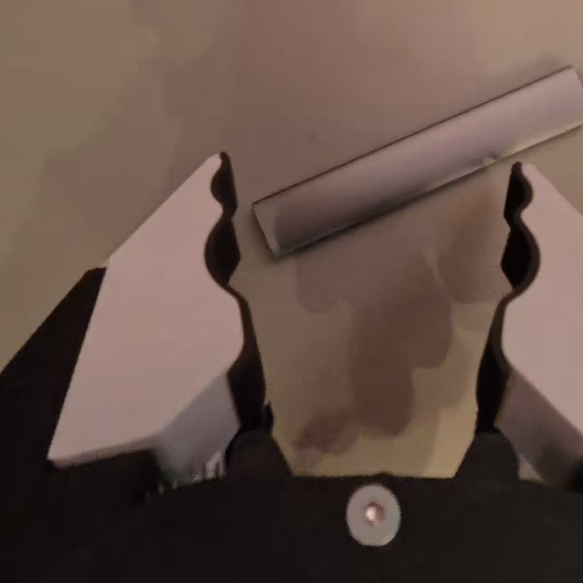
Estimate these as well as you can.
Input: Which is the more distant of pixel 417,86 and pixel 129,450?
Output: It would be pixel 417,86.
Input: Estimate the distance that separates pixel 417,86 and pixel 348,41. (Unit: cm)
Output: Close to 3.0 cm.
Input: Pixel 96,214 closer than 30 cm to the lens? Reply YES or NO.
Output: YES
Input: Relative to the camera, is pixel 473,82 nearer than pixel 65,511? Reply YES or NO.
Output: NO
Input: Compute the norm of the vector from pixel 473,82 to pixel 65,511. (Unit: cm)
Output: That's roughly 15.6 cm.
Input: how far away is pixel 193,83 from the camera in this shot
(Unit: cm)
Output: Somewhere near 16.4 cm.
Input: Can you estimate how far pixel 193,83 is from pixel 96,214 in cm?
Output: About 6.0 cm, straight-line.
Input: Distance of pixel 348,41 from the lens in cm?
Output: Around 15.0 cm.
